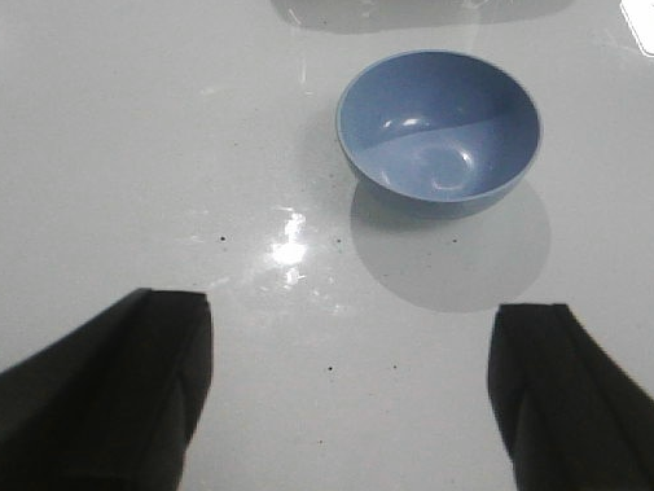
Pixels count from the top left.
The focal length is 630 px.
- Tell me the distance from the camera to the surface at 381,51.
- approximately 53 centimeters
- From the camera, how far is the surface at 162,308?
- approximately 11 centimeters
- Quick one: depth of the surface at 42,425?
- approximately 8 centimeters
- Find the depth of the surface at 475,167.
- approximately 45 centimeters
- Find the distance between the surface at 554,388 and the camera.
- approximately 9 centimeters
